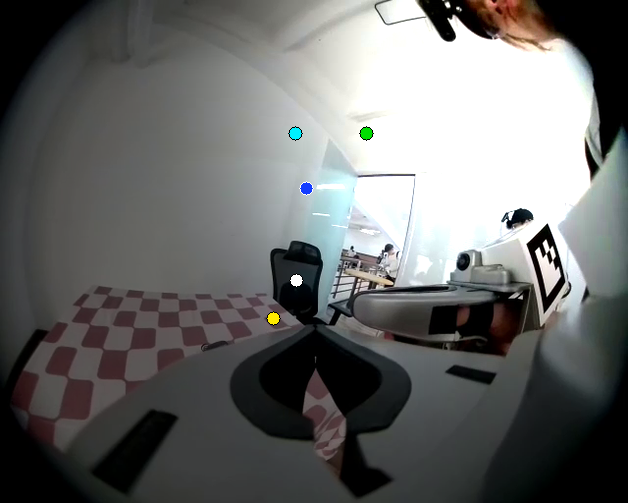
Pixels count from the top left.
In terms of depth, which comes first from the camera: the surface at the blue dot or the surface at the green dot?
surface at the blue dot
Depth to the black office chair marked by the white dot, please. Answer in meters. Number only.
1.27
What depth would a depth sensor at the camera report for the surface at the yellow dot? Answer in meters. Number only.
0.54
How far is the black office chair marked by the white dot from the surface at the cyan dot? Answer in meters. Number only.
1.47
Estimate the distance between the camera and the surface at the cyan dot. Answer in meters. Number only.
1.27
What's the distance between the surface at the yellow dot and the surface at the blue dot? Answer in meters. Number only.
1.41
